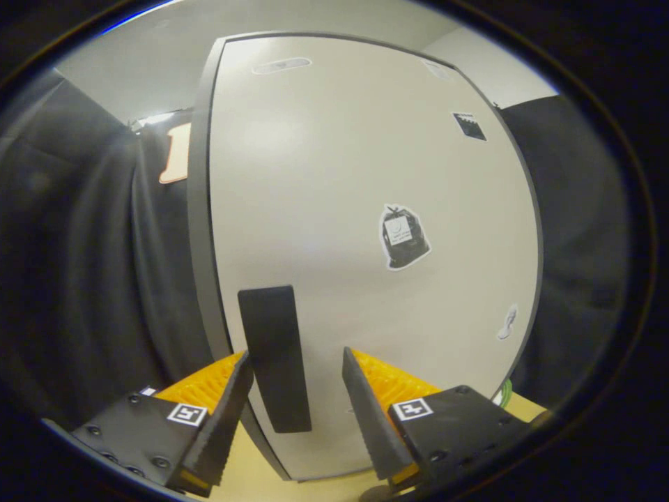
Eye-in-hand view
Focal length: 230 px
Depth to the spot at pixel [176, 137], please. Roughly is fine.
~26 in
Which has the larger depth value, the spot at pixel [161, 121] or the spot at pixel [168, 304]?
the spot at pixel [161, 121]
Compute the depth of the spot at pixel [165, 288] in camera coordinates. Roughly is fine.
~22 in
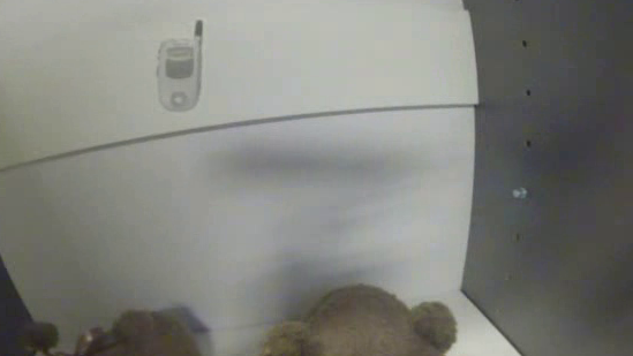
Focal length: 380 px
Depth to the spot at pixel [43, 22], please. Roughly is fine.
~7 in
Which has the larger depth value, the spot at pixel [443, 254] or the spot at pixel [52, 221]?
the spot at pixel [443, 254]
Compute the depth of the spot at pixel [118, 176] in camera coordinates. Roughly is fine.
~8 in
